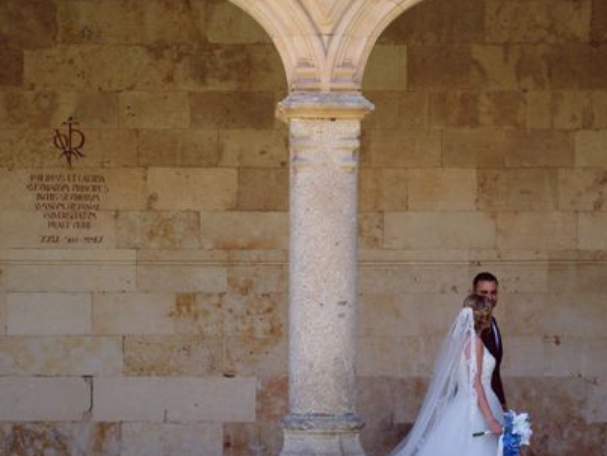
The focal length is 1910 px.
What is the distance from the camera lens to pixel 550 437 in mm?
11978

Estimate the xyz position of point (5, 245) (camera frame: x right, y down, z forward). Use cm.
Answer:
(-188, 11, 1204)

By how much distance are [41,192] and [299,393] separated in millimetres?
3205

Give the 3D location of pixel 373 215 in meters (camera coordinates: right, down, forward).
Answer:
(0.44, -0.08, 12.06)

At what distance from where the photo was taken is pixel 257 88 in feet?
39.5

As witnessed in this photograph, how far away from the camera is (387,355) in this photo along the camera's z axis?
1199 cm

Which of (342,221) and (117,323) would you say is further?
(117,323)

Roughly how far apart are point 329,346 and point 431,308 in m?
2.64

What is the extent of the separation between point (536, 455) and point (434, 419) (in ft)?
5.62

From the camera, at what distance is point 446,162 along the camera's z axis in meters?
12.0

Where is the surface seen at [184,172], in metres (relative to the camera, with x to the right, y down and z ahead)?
(-0.75, -0.35, 12.05)

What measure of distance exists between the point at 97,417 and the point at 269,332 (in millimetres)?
1202

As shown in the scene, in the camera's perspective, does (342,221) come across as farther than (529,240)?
No

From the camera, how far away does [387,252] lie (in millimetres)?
12035

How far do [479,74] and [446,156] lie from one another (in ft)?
1.84

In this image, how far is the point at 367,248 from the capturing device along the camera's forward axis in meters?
12.1

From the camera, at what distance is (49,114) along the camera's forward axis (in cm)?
1205

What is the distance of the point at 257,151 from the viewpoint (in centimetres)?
1204

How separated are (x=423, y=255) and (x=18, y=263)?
2.55 metres

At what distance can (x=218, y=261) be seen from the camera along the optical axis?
12033 millimetres
